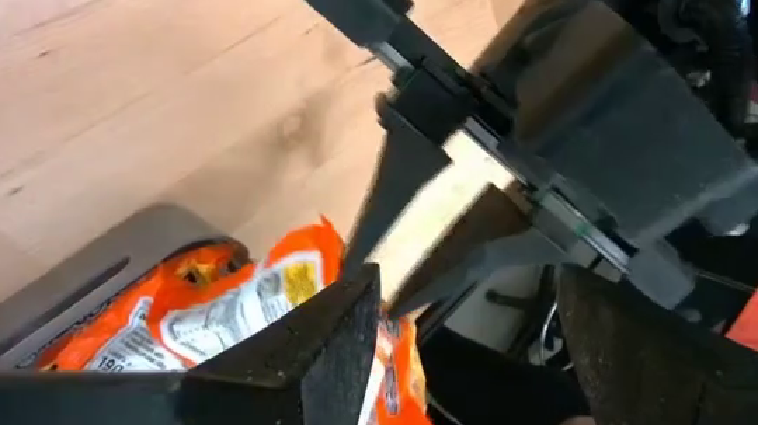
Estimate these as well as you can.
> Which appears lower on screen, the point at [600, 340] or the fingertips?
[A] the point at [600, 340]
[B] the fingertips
A
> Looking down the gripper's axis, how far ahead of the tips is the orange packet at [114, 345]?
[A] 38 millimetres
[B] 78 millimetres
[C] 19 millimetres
B
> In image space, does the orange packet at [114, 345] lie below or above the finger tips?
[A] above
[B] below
B
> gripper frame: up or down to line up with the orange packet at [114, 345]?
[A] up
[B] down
B
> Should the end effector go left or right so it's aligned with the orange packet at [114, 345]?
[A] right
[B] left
B
